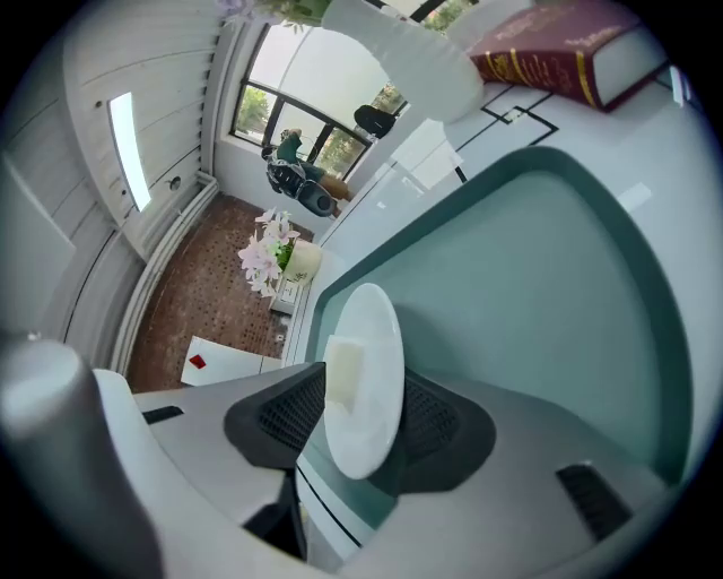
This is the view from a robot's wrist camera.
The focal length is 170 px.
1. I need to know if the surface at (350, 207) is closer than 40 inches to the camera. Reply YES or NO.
YES
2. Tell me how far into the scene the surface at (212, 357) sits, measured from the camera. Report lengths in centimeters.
~147.0 centimeters
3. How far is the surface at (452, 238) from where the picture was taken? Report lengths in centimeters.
~12.4 centimeters
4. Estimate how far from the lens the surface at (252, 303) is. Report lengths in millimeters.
~2523 millimeters
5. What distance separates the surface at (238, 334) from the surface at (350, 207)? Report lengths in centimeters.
~277.3 centimeters
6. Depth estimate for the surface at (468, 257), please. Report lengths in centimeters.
~10.7 centimeters
